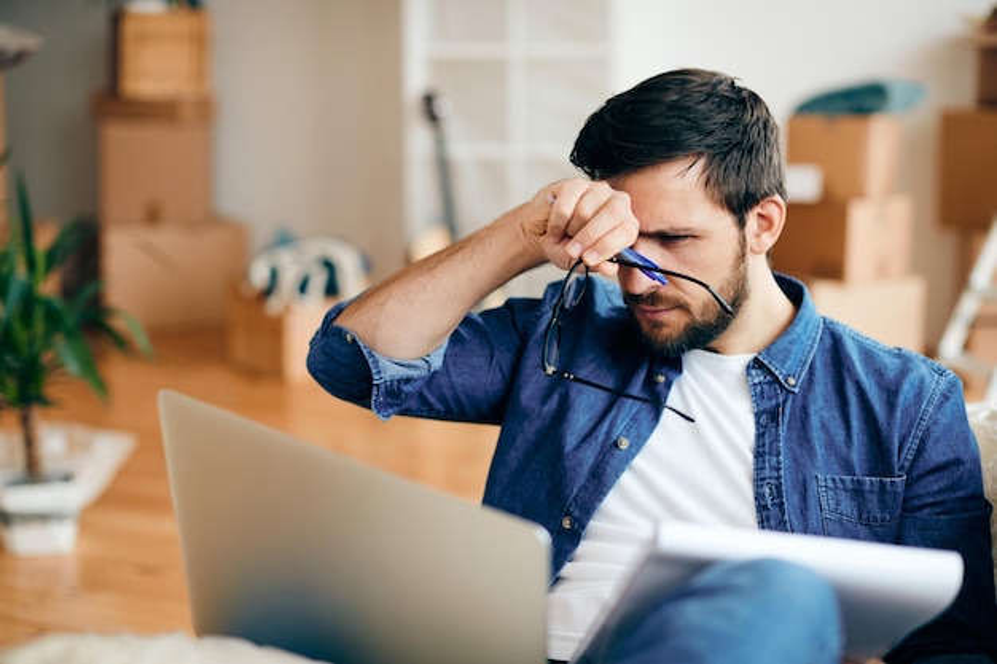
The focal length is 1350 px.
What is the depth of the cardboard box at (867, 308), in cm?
426.6
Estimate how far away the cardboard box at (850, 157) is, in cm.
423.8
